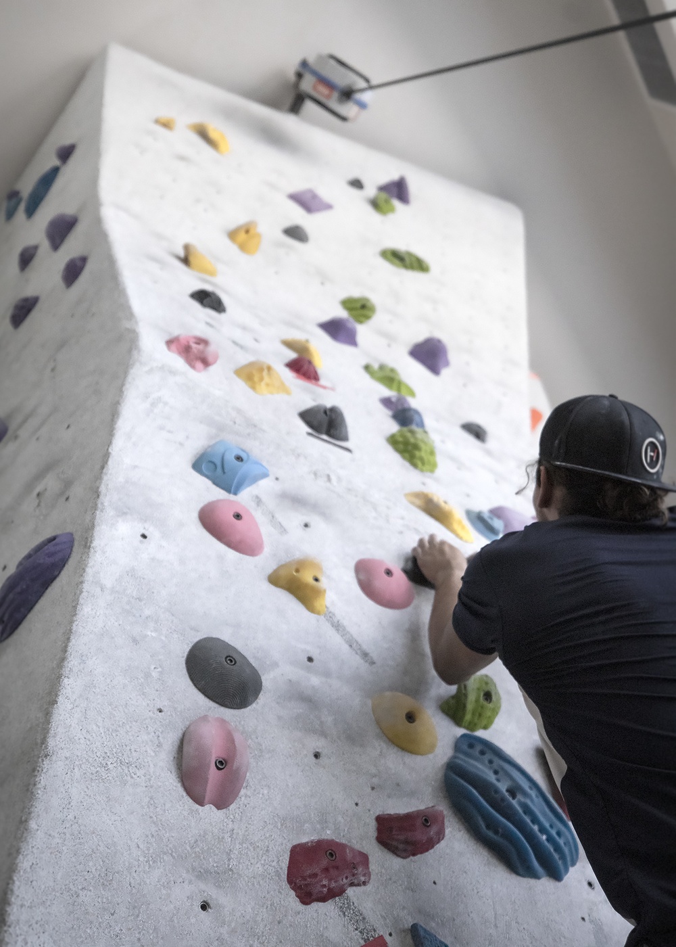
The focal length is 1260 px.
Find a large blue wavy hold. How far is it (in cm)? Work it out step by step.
Location: (508, 811)
Endpoints: (455, 741), (565, 875)
Apparent span = √((565 − 455)² + (875 − 741)²) = 173 px
Real span ≈ 29.3 cm
Distance = focal length × real span ÷ apparent span = 1260 × 29.3 ÷ 173 = 213.4 cm
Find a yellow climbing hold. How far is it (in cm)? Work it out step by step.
Location: (441, 513)
Endpoints: (404, 494), (473, 538)
Apparent span = √((473 − 404)² + (538 − 494)²) = 82 px
Real span ≈ 18.0 cm
Distance = focal length × real span ÷ apparent span = 1260 × 18.0 ÷ 82 = 276.6 cm
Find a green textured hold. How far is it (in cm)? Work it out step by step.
Location: (474, 703)
Endpoints: (453, 720), (496, 684)
Apparent span = √((496 − 453)² + (720 − 684)²) = 56 px
Real span ≈ 10.1 cm
Distance = focal length × real span ÷ apparent span = 1260 × 10.1 ÷ 56 = 227.2 cm
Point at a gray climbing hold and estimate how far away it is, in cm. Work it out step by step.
Location: (222, 674)
Endpoints: (191, 647), (255, 700)
Apparent span = √((255 − 191)² + (700 − 647)²) = 83 px
Real span ≈ 13.3 cm
Distance = focal length × real span ÷ apparent span = 1260 × 13.3 ÷ 83 = 201.9 cm
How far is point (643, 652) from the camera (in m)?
1.820
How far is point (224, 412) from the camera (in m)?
2.531
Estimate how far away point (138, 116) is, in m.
3.621
